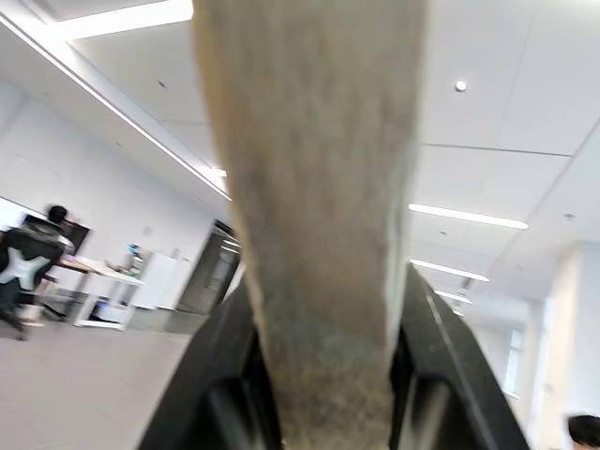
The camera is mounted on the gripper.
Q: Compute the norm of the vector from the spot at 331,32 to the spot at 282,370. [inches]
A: Roughly 2.4 in.
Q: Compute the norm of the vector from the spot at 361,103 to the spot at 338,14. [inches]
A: Roughly 0.5 in.
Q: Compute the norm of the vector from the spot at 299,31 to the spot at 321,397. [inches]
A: Roughly 2.7 in.
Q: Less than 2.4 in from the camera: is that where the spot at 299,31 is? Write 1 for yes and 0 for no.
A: 1
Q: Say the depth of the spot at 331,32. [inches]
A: Close to 1.7 in.
